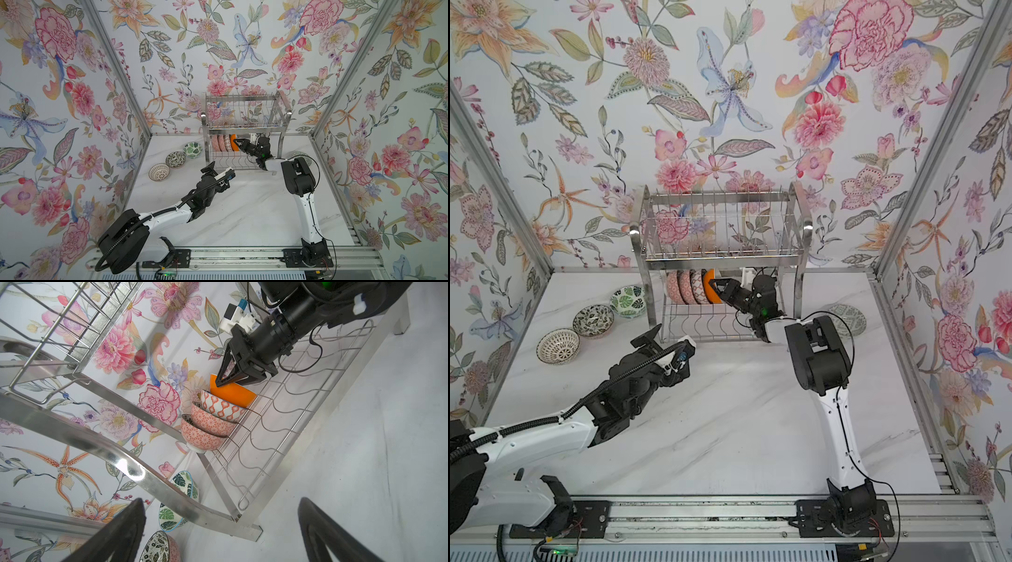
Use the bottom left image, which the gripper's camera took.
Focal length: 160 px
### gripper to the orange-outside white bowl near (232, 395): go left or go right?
right

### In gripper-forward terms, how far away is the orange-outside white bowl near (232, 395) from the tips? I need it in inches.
9.1 inches.

